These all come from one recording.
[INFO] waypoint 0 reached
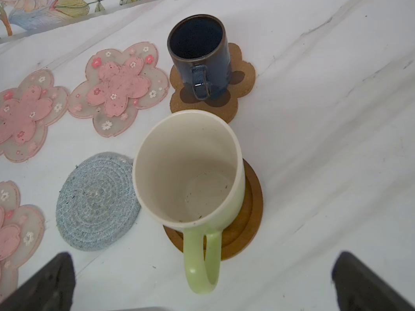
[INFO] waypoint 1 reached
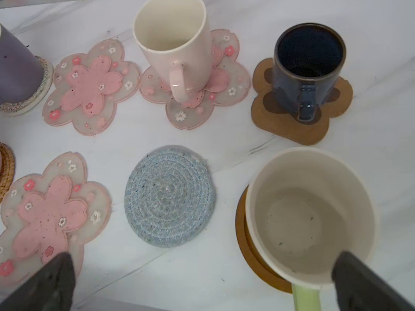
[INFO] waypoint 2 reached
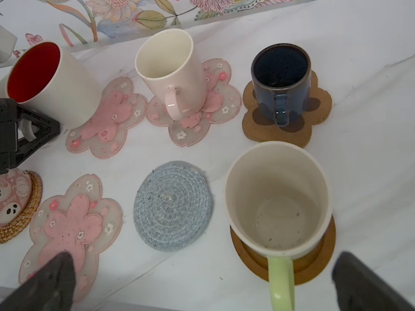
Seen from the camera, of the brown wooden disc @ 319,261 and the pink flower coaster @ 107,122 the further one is the pink flower coaster.
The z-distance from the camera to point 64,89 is 0.30 m.
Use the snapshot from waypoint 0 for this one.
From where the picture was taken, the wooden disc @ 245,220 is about 0.27 m away.
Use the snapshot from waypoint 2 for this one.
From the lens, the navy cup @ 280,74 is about 0.33 m away.
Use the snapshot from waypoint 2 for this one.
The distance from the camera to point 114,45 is 0.53 m.
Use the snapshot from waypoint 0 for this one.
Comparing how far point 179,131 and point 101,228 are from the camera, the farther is point 101,228.
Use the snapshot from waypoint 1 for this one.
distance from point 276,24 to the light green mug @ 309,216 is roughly 0.25 m
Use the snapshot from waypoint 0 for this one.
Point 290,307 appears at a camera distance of 0.25 m.
